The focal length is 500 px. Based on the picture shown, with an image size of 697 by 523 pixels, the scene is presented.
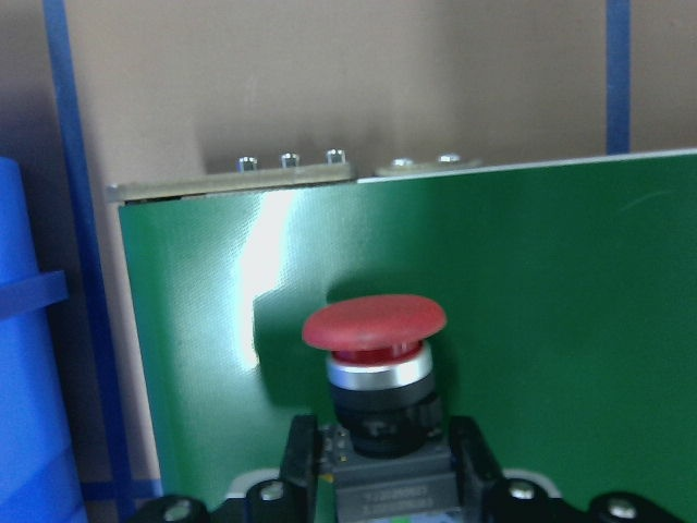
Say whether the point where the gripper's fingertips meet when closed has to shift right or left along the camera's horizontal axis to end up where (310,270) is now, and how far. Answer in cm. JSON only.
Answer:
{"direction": "left", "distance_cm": 2.5}

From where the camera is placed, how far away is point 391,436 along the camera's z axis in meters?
0.140

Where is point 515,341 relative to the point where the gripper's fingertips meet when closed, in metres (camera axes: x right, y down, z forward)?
(0.041, -0.032, 0.006)

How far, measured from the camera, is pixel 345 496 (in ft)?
0.447

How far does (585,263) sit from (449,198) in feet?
0.159

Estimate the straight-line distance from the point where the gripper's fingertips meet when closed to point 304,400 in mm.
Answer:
32

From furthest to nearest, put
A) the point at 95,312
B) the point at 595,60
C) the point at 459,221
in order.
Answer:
the point at 95,312 → the point at 595,60 → the point at 459,221

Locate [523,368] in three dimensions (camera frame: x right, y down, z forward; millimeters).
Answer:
(57, 35, 167)

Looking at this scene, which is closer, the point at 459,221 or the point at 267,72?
the point at 459,221

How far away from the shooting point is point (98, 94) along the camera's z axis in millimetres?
223

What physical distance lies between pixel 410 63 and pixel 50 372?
21.3cm

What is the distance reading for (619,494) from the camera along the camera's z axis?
0.349 feet

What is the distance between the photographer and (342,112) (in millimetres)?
221

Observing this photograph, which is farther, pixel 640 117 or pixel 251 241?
pixel 640 117

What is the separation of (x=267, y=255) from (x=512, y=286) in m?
0.080

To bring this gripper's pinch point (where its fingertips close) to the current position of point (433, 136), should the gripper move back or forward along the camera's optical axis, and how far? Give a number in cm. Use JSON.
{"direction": "forward", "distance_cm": 6.1}

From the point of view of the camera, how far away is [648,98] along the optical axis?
0.216 m

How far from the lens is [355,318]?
0.468 feet

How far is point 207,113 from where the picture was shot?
0.731 feet

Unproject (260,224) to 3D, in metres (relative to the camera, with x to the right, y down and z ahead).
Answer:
(-0.029, -0.012, 0.160)

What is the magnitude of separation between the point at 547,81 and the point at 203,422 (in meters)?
0.193

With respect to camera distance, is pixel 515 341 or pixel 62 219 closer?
pixel 515 341

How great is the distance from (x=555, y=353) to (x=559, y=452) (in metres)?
0.035

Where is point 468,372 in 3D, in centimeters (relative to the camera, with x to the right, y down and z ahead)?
(3.9, 3.6, 16.8)

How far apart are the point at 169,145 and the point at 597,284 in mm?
182

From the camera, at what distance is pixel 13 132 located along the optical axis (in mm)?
227

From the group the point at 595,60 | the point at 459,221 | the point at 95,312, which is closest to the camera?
the point at 459,221
